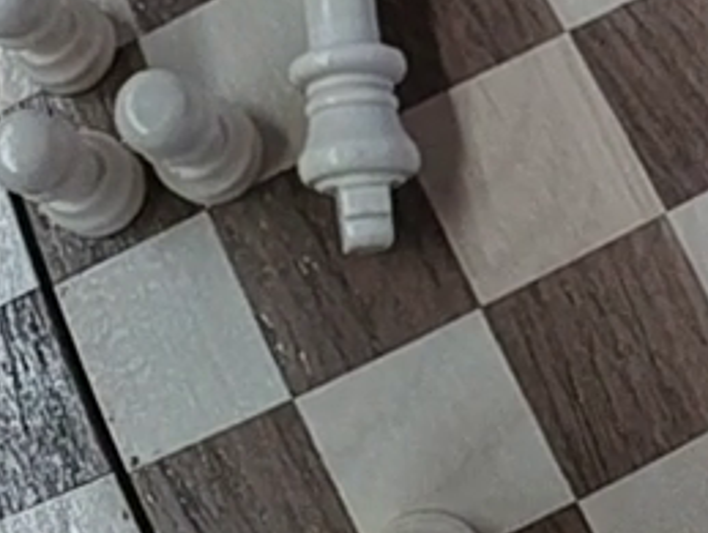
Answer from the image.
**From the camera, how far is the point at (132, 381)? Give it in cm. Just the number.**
13.7

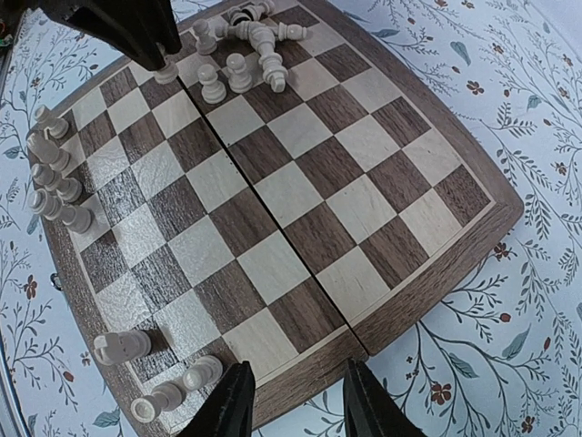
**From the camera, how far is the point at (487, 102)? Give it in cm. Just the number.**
21.9

